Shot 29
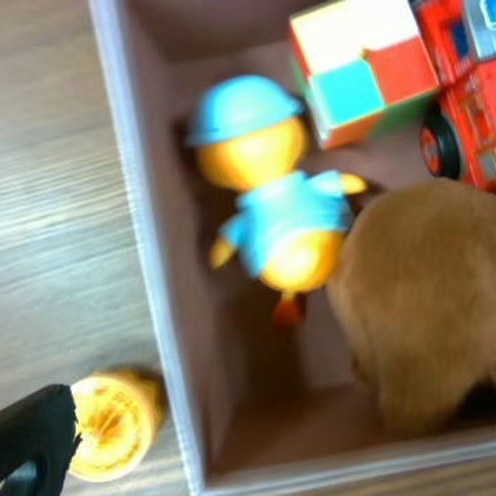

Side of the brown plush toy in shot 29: right.
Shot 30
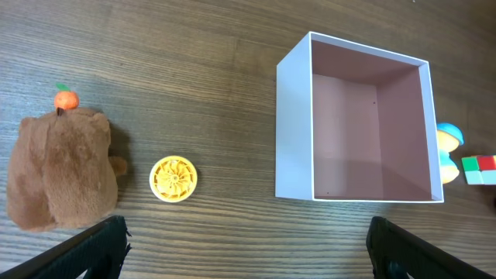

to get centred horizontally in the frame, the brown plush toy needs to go right.
